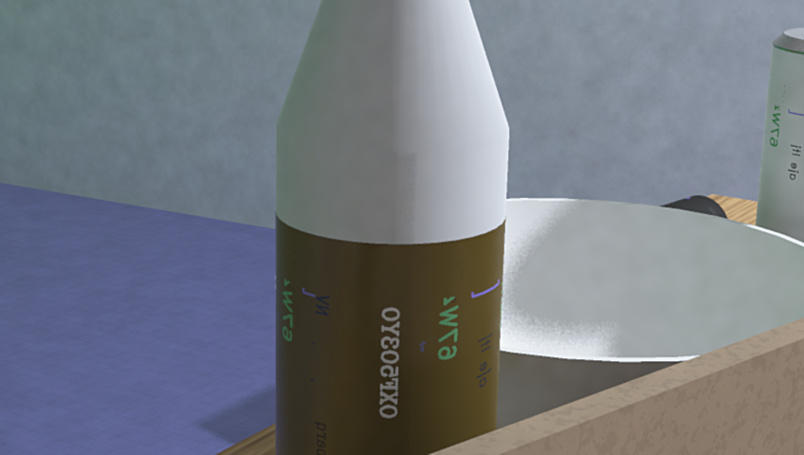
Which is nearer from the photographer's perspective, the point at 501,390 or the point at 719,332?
the point at 501,390

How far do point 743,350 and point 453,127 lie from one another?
0.370ft

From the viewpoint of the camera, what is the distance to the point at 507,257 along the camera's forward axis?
0.608 metres

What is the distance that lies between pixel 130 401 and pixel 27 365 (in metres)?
0.261

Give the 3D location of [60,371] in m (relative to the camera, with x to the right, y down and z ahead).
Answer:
(-0.603, 0.253, 2.653)

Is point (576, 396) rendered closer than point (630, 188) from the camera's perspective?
Yes

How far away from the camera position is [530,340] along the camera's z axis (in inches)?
23.46

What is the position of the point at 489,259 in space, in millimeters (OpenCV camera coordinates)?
(22, 8, 380)

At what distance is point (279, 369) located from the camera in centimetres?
39.5

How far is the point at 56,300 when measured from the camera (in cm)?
301.8

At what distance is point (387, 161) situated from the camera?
35.9 cm

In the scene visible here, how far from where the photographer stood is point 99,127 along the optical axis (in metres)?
3.726

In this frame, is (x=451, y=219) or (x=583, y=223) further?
(x=583, y=223)

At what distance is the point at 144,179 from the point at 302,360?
11.077 ft

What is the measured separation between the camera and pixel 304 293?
14.85 inches

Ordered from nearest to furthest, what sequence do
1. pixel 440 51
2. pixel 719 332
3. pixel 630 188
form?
1. pixel 440 51
2. pixel 719 332
3. pixel 630 188

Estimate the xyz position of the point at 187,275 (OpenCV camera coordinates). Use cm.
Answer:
(-45.7, 10.2, 319.9)

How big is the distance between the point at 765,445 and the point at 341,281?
0.453 feet

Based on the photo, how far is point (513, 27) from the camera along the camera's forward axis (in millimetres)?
3164

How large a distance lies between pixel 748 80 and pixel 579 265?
2.453m

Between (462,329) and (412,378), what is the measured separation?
1.8 centimetres

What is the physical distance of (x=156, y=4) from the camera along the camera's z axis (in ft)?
11.682

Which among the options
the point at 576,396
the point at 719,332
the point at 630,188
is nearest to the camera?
the point at 576,396
